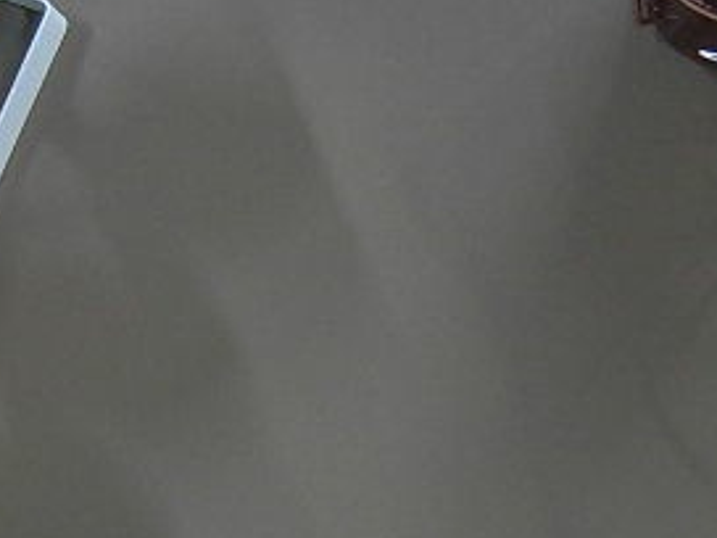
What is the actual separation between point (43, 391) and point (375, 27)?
0.579 ft

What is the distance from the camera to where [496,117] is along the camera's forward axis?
43.1 centimetres

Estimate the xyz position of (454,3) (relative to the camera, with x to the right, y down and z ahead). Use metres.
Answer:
(0.034, -0.094, 0.445)

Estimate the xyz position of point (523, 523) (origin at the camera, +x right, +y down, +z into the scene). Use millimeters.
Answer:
(54, 83, 392)

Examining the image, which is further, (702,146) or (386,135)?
(386,135)

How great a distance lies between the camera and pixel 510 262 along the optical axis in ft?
1.365

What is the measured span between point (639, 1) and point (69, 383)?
0.237m

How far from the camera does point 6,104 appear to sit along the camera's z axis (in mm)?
469

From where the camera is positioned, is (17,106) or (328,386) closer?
(328,386)

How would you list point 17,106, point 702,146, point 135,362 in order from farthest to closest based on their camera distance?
point 17,106
point 135,362
point 702,146

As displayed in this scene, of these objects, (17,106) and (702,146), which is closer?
(702,146)

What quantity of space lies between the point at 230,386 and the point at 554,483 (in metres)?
0.118

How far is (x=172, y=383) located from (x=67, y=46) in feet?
0.455

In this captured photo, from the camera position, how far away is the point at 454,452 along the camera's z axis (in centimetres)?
40.3

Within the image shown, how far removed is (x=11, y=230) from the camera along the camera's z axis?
1.521 ft

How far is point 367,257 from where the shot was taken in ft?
1.406

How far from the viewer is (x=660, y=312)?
1.311ft

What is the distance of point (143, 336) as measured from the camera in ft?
1.445

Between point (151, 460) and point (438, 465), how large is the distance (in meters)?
0.102

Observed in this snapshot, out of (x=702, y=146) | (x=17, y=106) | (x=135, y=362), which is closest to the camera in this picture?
(x=702, y=146)

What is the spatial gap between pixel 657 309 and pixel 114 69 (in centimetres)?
21.9

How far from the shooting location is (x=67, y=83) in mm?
474

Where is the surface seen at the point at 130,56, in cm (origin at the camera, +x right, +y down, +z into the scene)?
(-8.4, -7.8, 47.1)
